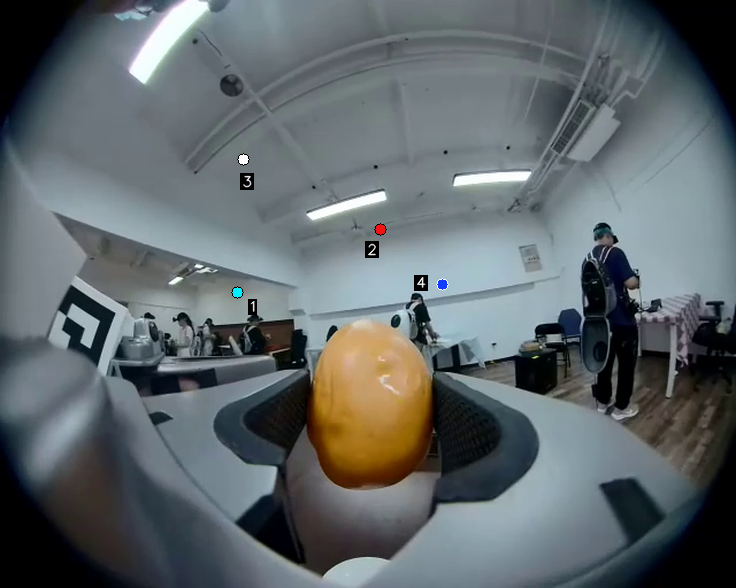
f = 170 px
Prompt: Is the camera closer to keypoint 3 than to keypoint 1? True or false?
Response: true

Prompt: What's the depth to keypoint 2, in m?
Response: Maybe 4.21 meters.

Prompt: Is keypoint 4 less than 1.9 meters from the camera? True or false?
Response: false

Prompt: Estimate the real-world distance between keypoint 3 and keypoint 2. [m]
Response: I'd say 3.18 meters.

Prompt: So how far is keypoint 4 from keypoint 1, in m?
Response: I'd say 6.44 meters.

